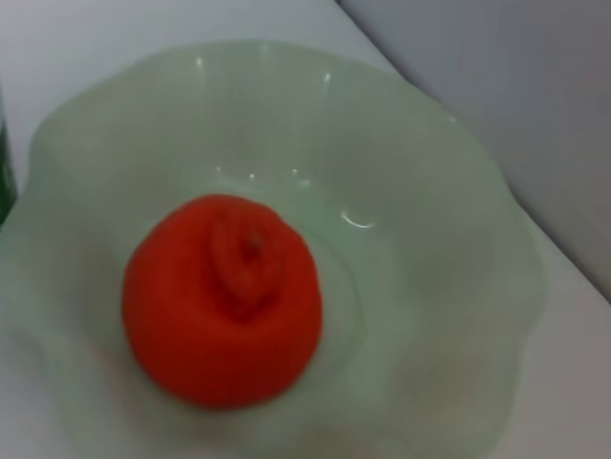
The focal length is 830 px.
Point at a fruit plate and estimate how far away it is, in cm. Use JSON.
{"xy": [407, 215], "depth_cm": 39.2}
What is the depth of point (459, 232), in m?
0.376
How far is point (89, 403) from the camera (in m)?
0.318
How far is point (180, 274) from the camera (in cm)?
31.6
